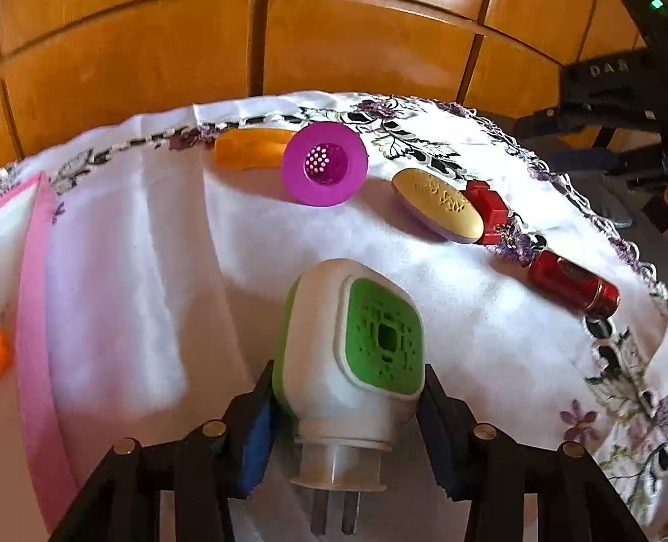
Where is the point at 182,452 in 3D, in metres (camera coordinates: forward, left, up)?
(0.061, 0.038, -0.044)

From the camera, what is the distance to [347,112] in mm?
329

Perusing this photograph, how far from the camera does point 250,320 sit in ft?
0.45

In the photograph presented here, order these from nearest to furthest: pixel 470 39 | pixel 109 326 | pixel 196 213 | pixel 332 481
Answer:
pixel 332 481 < pixel 109 326 < pixel 196 213 < pixel 470 39

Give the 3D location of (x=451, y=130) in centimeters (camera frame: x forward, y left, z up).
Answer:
(34.9, -14.6, 18.1)

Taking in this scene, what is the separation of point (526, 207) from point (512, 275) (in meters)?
0.11

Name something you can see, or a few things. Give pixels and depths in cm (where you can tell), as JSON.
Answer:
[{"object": "white embroidered cloth", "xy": [158, 288], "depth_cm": 14.1}, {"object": "red cylinder", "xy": [573, 283], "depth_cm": 15.9}, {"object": "pink tray", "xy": [35, 339]}, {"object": "yellow oval case", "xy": [438, 204], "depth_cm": 18.6}, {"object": "red block", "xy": [489, 204], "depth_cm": 18.5}, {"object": "magenta strainer", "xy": [324, 169], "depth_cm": 20.0}]

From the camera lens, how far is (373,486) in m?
0.08

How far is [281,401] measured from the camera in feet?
0.29

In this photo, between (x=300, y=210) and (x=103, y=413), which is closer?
(x=103, y=413)

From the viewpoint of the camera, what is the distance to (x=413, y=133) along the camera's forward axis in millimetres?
317

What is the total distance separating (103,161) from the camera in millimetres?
222

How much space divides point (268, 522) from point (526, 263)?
216 millimetres

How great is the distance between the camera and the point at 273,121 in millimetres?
290

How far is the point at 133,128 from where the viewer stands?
275 mm

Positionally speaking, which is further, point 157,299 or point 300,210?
point 300,210

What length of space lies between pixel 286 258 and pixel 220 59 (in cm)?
35.6

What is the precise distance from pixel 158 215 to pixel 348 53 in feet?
1.28
